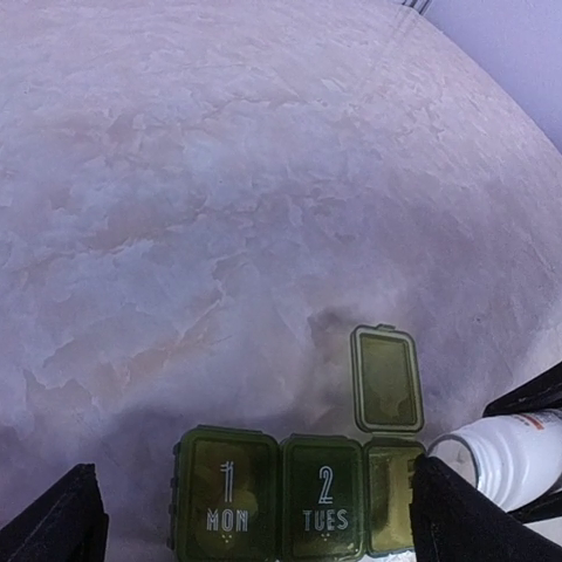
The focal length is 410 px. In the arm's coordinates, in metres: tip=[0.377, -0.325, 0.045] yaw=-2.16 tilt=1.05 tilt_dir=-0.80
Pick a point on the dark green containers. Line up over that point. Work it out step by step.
Dark green containers: at (280, 499)
Where the gripper would land: (241, 489)
Error right in the picture ≈ 0.012 m
Error up in the picture ≈ -0.003 m
Picture right, in the arm's axes = (cos(yaw), sin(yaw)) = (cos(-2.16), sin(-2.16)) = (-0.556, -0.831)
Picture up, in the arm's axes = (-sin(yaw), cos(yaw)) = (0.831, -0.556)
Move = error right * picture right + error up * picture up = 0.012 * (-0.556, -0.831) + (-0.003) * (0.831, -0.556) = (-0.009, -0.008) m
Goal = tip + move = (0.377, -0.325) + (-0.009, -0.008) = (0.368, -0.333) m
Distance to move = sqrt((-0.009)^2 + (-0.008)^2) = 0.012 m
Already lined up (within 0.02 m)? 0.012 < 0.02, so yes
